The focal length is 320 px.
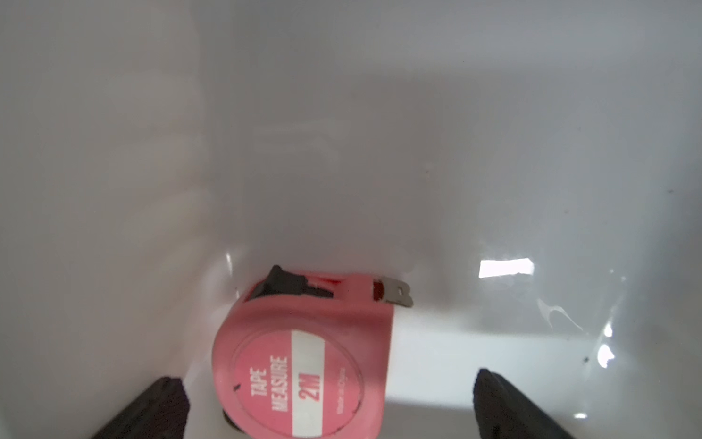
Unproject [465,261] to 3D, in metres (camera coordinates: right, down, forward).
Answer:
(0.037, 0.013, 0.106)

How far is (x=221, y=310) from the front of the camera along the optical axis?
0.380 ft

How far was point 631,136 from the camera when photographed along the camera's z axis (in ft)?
0.292

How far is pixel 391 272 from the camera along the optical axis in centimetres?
10.9

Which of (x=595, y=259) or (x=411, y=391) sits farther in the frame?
(x=411, y=391)

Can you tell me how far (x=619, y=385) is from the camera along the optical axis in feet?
0.376

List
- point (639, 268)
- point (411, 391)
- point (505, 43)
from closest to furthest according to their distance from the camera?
1. point (505, 43)
2. point (639, 268)
3. point (411, 391)

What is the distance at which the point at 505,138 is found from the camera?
0.091 meters

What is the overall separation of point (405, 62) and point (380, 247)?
53 millimetres

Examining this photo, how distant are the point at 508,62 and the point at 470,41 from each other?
0.036 feet

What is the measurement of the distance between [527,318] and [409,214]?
53 millimetres

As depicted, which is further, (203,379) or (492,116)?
(203,379)

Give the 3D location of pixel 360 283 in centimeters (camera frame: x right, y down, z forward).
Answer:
(0.3, 2.0, 10.8)

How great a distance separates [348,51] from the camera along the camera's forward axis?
86mm

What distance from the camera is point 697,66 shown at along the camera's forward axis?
0.272ft

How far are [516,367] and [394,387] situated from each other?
0.149ft

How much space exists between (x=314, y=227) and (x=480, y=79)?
0.063 meters

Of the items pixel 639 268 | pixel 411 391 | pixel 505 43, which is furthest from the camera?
pixel 411 391

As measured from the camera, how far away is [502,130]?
91mm

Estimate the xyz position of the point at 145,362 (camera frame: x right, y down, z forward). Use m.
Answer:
(-0.057, 0.037, 0.085)

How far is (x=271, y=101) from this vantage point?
9.2 centimetres

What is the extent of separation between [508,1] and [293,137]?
0.064 m
